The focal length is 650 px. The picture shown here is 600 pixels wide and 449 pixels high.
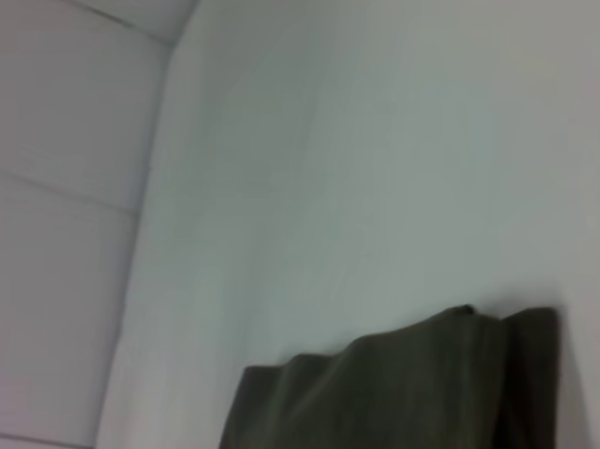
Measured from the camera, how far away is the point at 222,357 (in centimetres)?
57.4

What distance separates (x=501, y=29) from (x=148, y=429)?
0.566 meters

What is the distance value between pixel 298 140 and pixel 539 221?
30.9 centimetres

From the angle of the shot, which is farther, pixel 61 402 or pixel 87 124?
pixel 87 124

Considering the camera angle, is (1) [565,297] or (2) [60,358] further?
(2) [60,358]

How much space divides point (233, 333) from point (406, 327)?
0.267 metres

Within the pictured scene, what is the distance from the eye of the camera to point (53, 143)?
109.5 centimetres

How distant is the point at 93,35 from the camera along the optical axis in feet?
4.008

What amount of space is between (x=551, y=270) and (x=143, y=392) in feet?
2.030

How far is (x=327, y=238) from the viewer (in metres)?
0.453

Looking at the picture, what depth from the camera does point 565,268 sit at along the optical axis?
0.845 ft

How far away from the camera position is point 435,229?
342mm

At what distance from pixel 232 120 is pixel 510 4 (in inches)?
18.54

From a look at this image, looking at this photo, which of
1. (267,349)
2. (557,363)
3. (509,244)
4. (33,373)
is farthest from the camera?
(33,373)

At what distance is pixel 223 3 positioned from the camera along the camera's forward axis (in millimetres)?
1001

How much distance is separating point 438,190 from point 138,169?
0.890 meters

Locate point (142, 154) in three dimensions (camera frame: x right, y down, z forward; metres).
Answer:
(-0.285, -0.126, 1.175)

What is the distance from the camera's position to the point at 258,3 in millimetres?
821

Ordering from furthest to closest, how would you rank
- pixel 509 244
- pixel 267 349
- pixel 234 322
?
pixel 234 322, pixel 267 349, pixel 509 244

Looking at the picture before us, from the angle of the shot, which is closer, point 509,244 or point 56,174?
point 509,244

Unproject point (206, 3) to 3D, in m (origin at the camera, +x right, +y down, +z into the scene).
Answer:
(-0.161, -0.382, 1.128)

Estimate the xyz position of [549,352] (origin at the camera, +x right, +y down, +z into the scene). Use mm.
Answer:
(95, 49, 251)

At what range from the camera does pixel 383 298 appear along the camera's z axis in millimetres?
367
